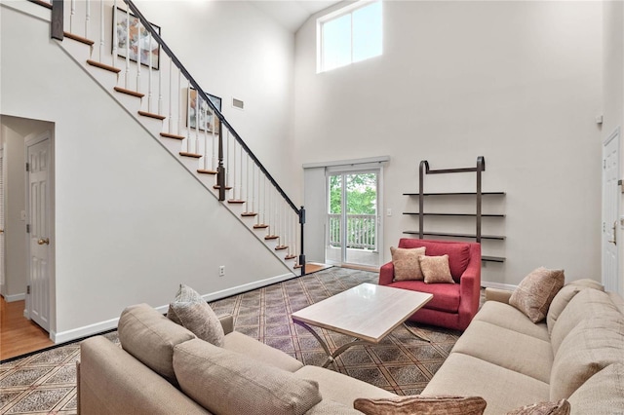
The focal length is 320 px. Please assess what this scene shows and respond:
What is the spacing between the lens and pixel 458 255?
3.61m

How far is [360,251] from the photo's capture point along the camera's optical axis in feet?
21.0

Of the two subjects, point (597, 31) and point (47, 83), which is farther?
point (597, 31)

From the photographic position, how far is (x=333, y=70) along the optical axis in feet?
21.3

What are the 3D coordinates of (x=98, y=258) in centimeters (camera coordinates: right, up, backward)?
(-207, -50, -309)

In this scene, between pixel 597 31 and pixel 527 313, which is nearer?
pixel 527 313

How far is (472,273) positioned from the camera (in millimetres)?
3129

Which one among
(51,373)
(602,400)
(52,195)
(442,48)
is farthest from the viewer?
(442,48)

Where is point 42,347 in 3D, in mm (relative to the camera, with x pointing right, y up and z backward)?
(-2332, -1210, -2750)

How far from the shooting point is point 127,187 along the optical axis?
3289 millimetres

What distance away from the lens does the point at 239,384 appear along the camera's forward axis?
943mm

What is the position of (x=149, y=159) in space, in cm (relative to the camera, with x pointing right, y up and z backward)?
(-177, 53, -347)

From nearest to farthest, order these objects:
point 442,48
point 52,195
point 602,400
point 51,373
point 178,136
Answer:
point 602,400, point 51,373, point 52,195, point 178,136, point 442,48

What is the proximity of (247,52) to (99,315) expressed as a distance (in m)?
5.09

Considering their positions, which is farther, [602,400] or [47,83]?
[47,83]

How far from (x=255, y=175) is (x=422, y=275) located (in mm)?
3574

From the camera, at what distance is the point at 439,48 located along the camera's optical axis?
17.4ft

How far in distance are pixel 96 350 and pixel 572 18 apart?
6213 mm

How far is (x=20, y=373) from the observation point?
7.64 feet

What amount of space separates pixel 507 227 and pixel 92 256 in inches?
209

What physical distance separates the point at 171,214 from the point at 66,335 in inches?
57.6

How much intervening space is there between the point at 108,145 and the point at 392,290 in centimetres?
312

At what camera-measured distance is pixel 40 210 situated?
10.5ft
